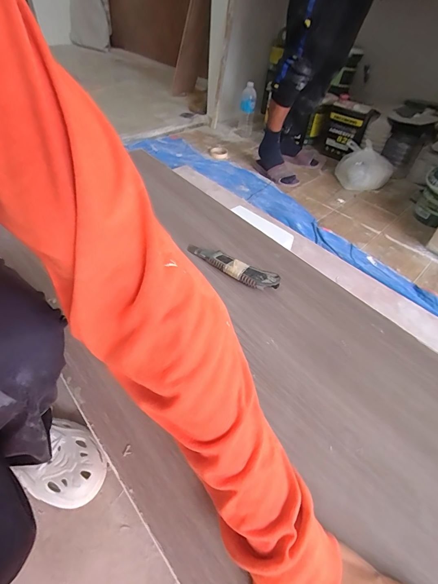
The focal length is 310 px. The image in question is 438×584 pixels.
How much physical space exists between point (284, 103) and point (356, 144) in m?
0.39

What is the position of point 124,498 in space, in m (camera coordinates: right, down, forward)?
(-0.160, 0.352, 0.534)

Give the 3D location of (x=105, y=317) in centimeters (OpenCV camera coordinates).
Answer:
(-7.4, 1.7, 20.5)

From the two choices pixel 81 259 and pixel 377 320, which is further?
pixel 377 320

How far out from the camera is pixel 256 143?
5.477 feet

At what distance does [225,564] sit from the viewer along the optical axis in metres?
0.26

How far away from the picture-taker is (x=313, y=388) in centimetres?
37.2

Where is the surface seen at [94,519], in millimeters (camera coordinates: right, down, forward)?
(-202, 367, 507)

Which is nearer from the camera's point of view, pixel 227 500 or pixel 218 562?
pixel 227 500

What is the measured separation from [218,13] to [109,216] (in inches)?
77.06

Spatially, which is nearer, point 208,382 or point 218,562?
point 208,382

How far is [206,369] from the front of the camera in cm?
20.9

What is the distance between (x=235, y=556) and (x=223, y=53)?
198.8cm

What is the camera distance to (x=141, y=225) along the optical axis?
0.648 feet

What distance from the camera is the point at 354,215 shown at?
49.85 inches

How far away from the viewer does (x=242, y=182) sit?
1392 millimetres

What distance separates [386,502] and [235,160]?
1.53m

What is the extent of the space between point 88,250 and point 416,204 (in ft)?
4.73

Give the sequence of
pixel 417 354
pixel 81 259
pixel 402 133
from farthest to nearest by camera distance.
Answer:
1. pixel 402 133
2. pixel 417 354
3. pixel 81 259

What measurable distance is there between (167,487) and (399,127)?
65.21 inches

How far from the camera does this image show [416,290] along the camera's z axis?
3.155 ft

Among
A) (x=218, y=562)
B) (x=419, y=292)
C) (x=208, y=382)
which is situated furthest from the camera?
(x=419, y=292)

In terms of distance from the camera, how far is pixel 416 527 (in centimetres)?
28.3
